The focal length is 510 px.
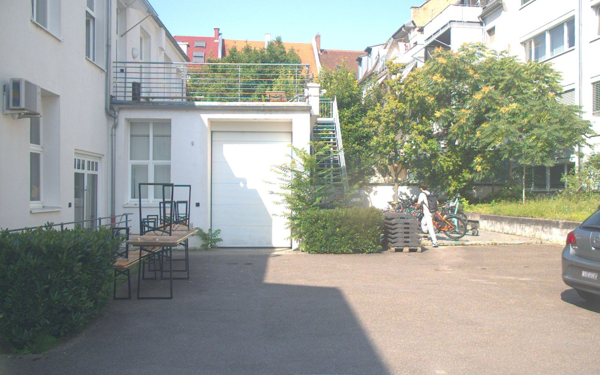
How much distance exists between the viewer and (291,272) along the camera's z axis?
32.4 feet

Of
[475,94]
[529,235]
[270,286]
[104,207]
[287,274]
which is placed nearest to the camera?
[270,286]

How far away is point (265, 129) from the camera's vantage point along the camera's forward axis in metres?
15.5

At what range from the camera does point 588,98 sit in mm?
21381

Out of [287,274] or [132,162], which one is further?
[132,162]

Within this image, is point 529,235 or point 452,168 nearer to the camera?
point 529,235

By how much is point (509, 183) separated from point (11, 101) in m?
19.5

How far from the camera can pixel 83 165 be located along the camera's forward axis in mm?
13095

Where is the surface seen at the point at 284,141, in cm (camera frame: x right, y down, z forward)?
(-48, -133, 1558)

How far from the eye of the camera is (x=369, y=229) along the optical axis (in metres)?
13.0

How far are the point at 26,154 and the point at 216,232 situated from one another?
643 cm

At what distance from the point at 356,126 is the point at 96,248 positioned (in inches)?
850

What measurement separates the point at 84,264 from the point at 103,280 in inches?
35.9

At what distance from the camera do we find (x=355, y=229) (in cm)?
1284

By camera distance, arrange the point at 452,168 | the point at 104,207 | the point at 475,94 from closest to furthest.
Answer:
the point at 104,207 → the point at 475,94 → the point at 452,168

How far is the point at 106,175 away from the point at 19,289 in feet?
33.4

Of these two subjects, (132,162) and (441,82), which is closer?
(132,162)

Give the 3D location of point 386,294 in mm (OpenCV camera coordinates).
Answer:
(1296, 1528, 7670)

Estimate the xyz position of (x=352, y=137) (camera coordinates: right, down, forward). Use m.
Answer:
(2.65, -2.44, 25.97)

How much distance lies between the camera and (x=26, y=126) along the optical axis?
32.7 ft

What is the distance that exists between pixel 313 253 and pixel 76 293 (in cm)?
812

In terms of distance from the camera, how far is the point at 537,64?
68.5 ft

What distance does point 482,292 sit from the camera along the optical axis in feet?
25.9
